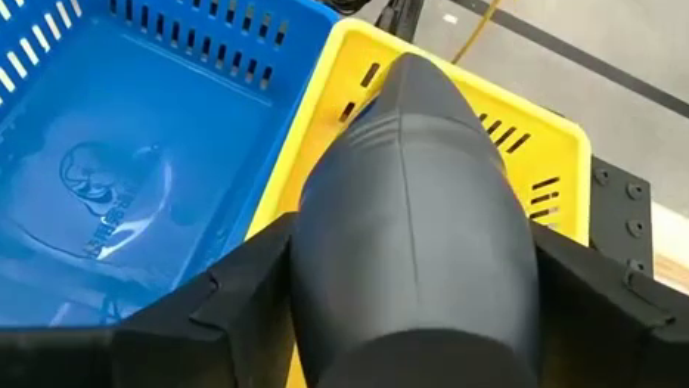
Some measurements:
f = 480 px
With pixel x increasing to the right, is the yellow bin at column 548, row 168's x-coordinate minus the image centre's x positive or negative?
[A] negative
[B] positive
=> [B]
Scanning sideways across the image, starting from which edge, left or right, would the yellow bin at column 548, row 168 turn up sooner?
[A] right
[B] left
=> [A]
